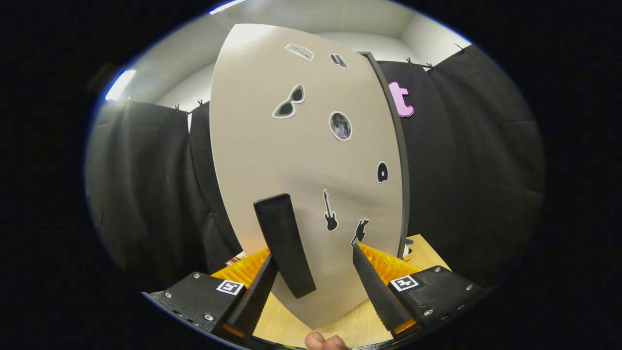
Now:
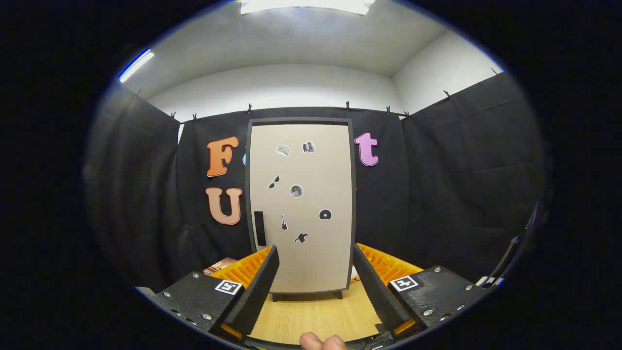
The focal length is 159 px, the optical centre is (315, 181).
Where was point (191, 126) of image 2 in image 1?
[200, 112]
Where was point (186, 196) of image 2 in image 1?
[206, 183]
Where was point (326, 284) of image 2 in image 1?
hidden
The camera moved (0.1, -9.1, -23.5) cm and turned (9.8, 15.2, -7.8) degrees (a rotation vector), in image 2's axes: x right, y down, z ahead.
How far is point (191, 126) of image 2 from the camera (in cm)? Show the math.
Same point in image 1: (200, 112)
Lens distortion: too large to triangulate
Depth ≈ 99.9 cm
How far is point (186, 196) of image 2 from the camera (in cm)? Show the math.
Same point in image 1: (206, 183)
Lens distortion: too large to triangulate
Depth ≈ 92.2 cm
